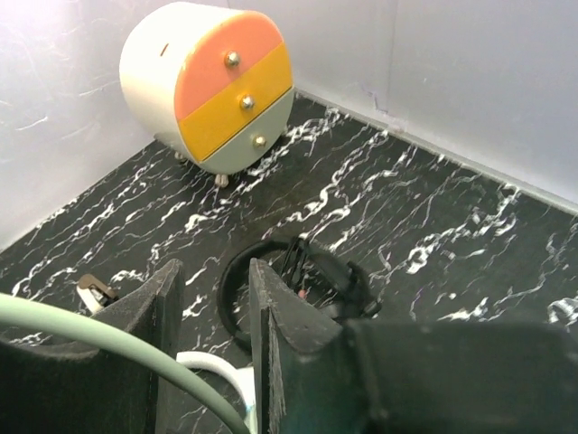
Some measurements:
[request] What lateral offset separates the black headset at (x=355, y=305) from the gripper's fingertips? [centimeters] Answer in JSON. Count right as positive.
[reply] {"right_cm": 14}
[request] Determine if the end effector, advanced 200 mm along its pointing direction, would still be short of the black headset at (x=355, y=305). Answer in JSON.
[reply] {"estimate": false}
